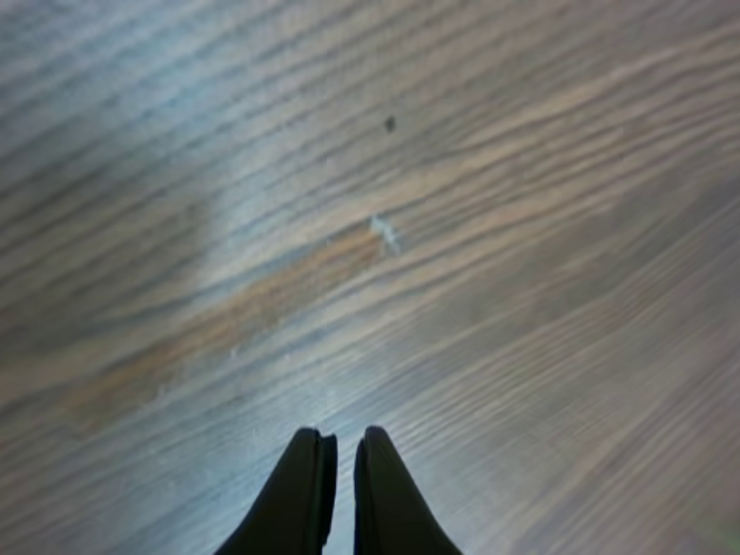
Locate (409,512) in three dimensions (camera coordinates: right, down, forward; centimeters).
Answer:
(0.5, 3.0, 6.3)

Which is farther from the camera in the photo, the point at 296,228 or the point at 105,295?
the point at 296,228

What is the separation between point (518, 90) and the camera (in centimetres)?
20.0

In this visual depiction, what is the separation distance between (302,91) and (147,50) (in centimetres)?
4.9

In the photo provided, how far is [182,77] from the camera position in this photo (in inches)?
5.86

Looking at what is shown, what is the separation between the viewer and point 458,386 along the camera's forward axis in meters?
0.211

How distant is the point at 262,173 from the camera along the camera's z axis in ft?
0.537

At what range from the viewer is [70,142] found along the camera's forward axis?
13.9 cm

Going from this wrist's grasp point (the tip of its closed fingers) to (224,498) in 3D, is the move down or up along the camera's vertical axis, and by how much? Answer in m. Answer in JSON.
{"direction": "down", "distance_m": 0.045}

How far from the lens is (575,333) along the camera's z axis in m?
0.233

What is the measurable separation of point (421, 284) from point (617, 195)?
0.341ft

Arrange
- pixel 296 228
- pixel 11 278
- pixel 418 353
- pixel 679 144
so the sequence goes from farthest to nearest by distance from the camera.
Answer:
pixel 679 144 > pixel 418 353 > pixel 296 228 > pixel 11 278

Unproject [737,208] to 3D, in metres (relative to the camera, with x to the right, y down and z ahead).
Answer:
(0.185, -0.035, 0.267)

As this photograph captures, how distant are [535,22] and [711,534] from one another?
0.299 metres

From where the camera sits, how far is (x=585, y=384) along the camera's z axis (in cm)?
24.1

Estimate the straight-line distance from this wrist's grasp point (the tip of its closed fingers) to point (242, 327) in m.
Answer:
0.083

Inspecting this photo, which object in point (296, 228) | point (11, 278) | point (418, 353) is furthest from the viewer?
point (418, 353)

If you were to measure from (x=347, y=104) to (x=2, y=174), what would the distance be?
4.26 inches

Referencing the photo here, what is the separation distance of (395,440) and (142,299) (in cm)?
11.2

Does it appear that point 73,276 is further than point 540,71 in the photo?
No

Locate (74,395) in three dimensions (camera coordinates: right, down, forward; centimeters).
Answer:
(-9.3, 3.7, 14.9)

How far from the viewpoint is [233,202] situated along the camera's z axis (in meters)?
0.161

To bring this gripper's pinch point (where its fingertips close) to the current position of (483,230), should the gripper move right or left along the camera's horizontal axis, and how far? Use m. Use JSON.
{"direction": "right", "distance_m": 0.054}

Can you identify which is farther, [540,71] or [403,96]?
[540,71]

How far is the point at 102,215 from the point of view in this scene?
0.145 meters

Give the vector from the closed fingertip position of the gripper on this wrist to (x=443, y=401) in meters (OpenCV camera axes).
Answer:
(0.039, 0.017, 0.114)

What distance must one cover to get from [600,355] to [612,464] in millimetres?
61
